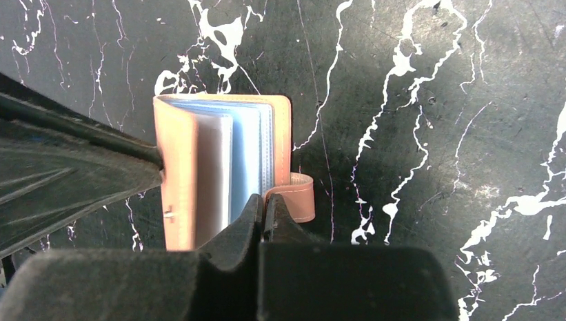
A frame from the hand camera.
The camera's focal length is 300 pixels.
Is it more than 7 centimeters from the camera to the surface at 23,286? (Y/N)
N.
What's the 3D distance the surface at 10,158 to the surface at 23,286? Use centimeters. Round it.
10 centimeters.
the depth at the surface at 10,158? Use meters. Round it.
0.10 meters.
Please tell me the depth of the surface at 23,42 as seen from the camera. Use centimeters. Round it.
22 centimeters.
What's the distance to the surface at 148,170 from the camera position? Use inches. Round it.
5 inches.
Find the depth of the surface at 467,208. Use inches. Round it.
5 inches.
